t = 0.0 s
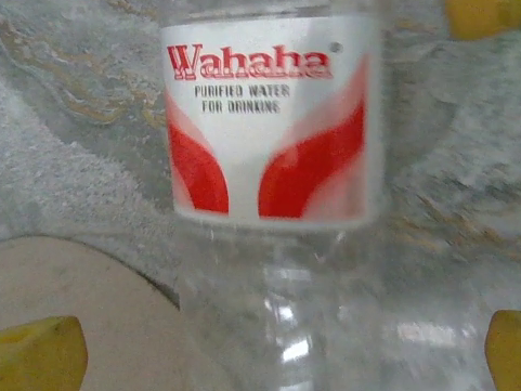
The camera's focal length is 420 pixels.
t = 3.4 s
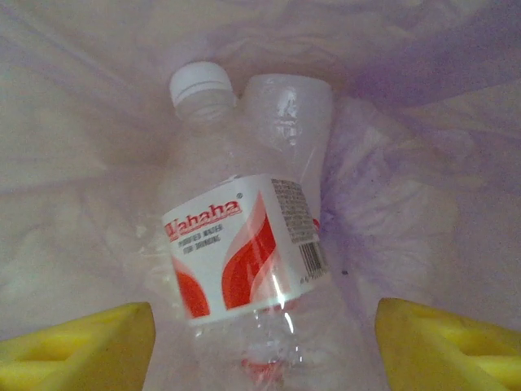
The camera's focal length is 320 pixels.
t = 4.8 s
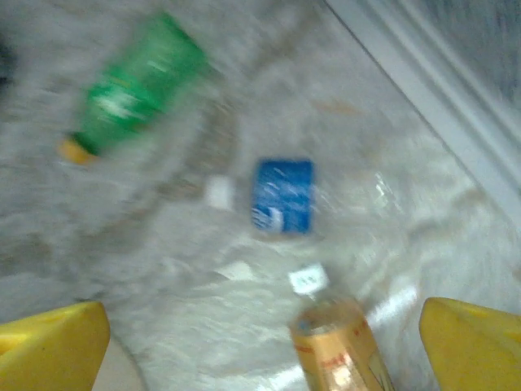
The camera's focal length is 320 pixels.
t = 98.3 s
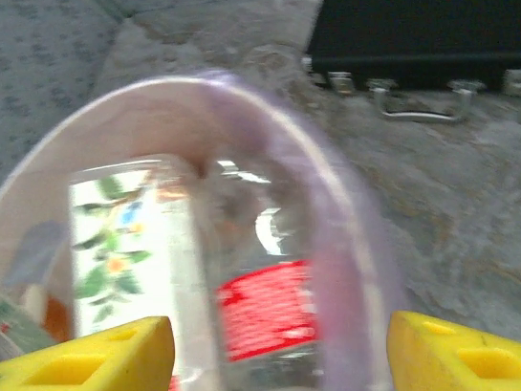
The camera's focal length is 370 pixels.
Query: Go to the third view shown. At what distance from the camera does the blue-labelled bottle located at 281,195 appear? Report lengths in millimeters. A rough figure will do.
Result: 245
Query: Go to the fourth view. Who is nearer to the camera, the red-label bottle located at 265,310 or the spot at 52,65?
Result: red-label bottle located at 265,310
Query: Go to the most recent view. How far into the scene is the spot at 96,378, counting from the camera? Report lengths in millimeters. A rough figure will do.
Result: 64
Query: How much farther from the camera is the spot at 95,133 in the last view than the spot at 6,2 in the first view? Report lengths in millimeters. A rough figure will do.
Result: 48
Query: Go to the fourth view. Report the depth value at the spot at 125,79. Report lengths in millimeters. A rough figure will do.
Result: 755
